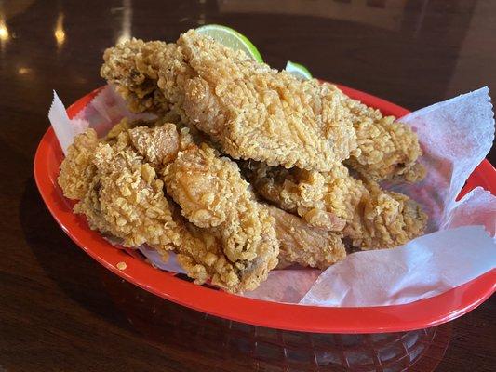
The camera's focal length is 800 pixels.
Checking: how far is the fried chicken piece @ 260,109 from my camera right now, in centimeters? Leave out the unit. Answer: 36.3
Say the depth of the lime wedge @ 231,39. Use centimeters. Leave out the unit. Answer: 48.5
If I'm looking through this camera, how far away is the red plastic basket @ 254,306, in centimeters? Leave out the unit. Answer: 34.9
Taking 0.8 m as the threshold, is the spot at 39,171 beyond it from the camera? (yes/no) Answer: No
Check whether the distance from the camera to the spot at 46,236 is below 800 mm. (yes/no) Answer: Yes
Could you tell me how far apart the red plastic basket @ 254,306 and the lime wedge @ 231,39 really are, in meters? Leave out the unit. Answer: 0.197
